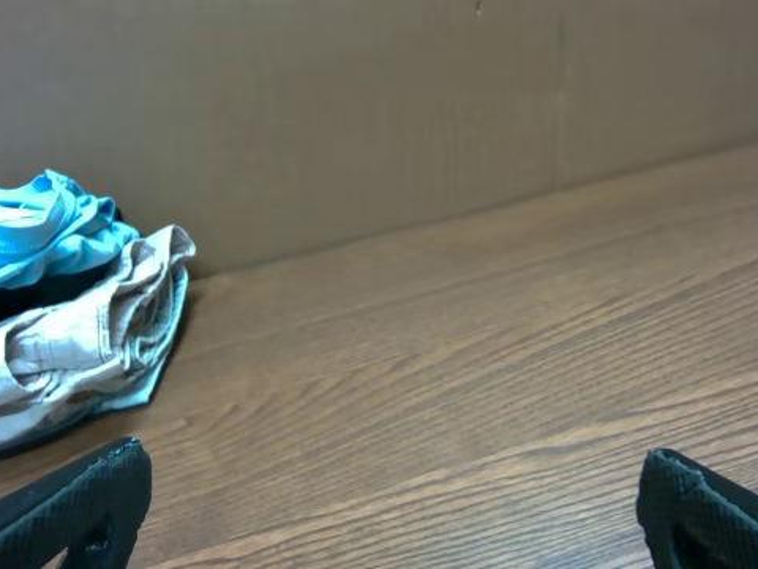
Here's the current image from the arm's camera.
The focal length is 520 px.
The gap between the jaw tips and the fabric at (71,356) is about 33 cm.
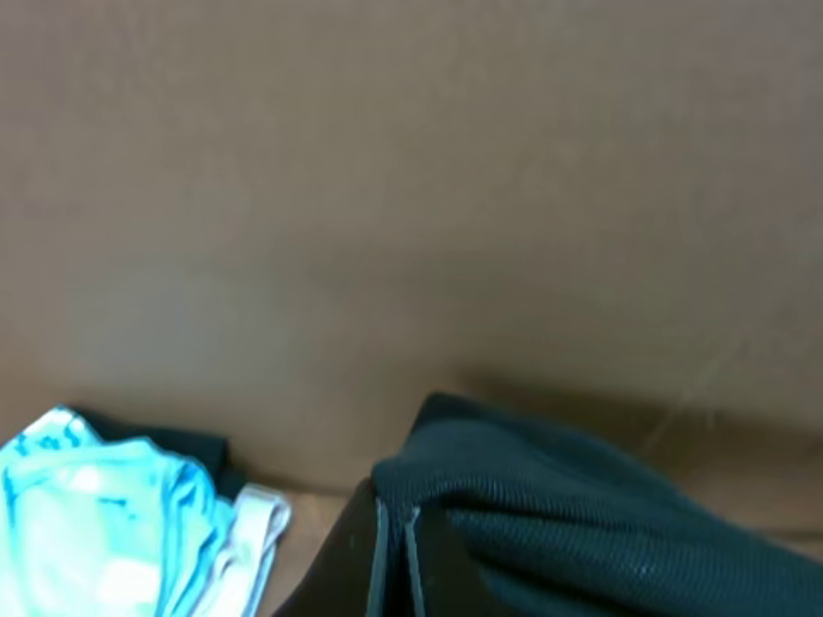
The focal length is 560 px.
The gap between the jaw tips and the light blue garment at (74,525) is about 43 cm.
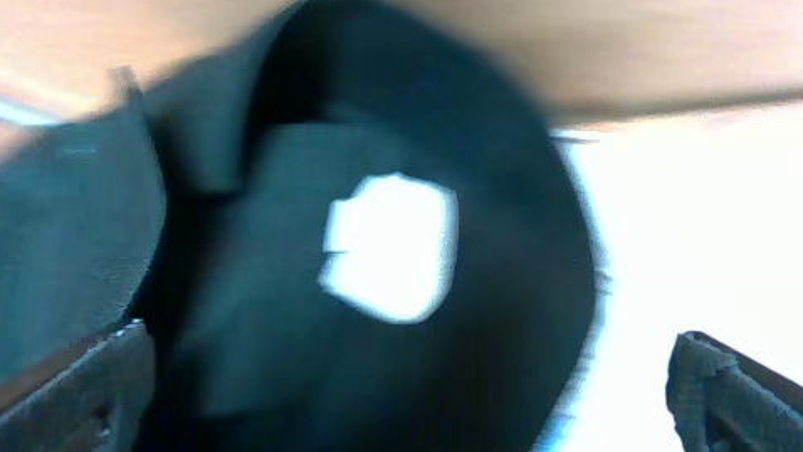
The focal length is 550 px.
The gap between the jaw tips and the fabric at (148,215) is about 8 cm.
